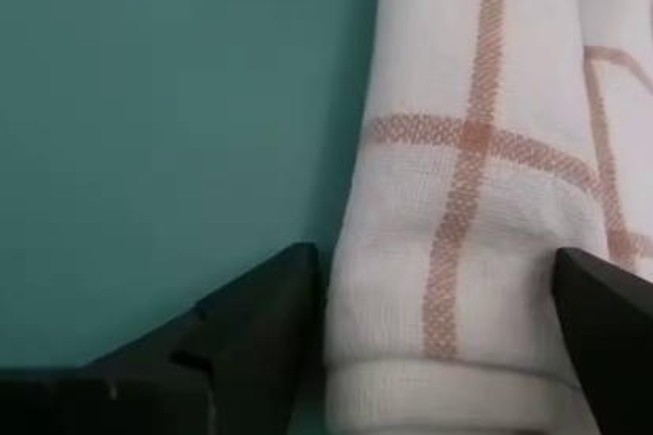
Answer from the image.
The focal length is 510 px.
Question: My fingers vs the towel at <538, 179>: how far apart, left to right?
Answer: Just about 2.2 cm to the right.

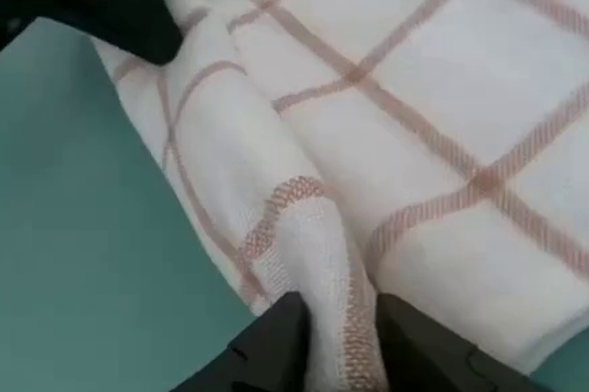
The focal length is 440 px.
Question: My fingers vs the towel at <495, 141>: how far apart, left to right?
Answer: Just about 4.9 cm to the right.

